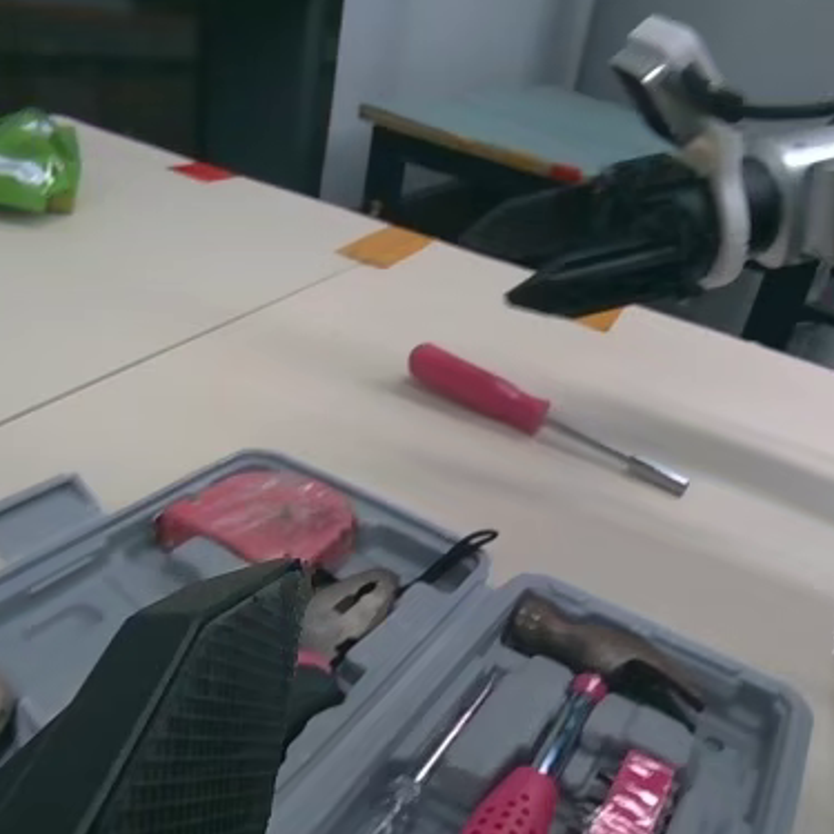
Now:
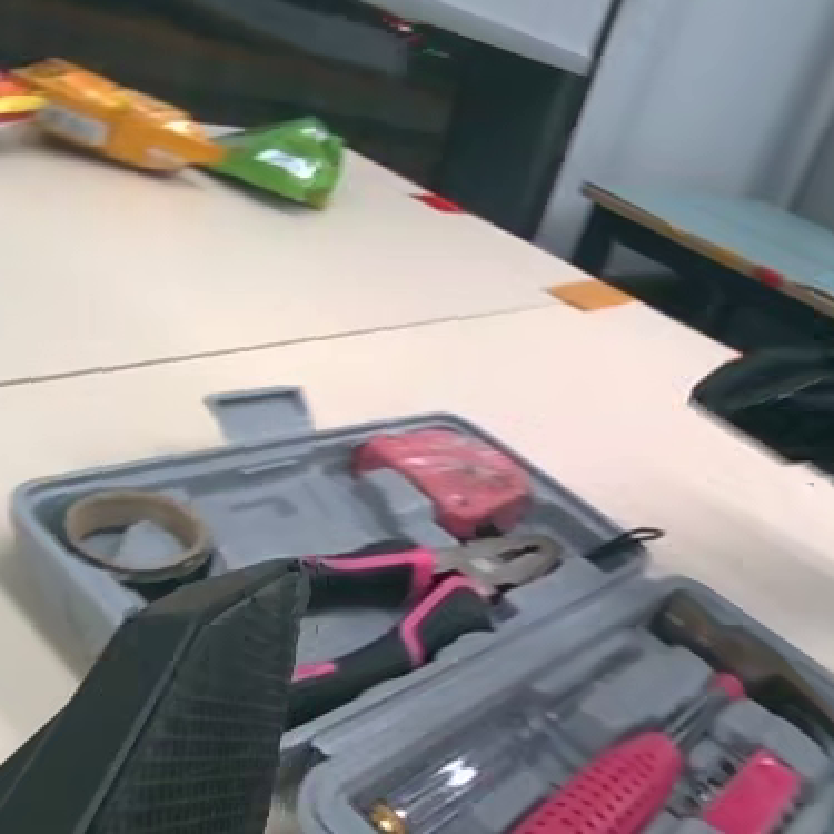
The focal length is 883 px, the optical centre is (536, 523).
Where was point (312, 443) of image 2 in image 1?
[105, 532]
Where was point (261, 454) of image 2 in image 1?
[48, 564]
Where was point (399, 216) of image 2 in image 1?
[160, 198]
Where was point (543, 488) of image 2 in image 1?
[369, 510]
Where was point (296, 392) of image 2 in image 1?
[74, 480]
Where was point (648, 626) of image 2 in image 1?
[501, 640]
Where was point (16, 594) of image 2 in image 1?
out of view
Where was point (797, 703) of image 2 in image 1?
[659, 683]
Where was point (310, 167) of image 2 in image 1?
[43, 169]
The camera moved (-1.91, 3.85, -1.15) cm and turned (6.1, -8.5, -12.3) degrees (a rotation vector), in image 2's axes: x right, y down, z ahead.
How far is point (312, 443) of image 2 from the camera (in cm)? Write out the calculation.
In image 1: (105, 532)
Lens distortion: small
With the camera's turn undone = (105, 532) rotated by (-6.1, 8.5, 12.3) degrees = (254, 549)
Disparity in y = 549 − 443 = 106 px
Pixels from centre = 549 − 523 = 26 px
Depth = (focal length × move down − pixels from centre × move ahead) ÷ disparity = (883 × 3.85 − 26 × (-1.15)) ÷ 106 = (3399.55 − (-29.9)) ÷ 106 = 3429.45 ÷ 106 = 32.4 cm
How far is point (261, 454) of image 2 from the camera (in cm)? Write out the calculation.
In image 1: (48, 564)
Lens distortion: small
With the camera's turn undone = (48, 564) rotated by (-6.1, 8.5, 12.3) degrees = (197, 567)
Disparity in y = 567 − 454 = 113 px
Pixels from centre = 567 − 523 = 44 px
Depth = (focal length × move down − pixels from centre × move ahead) ÷ disparity = (883 × 3.85 − 44 × (-1.15)) ÷ 113 = (3399.55 − (-50.6)) ÷ 113 = 3450.15 ÷ 113 = 30.5 cm
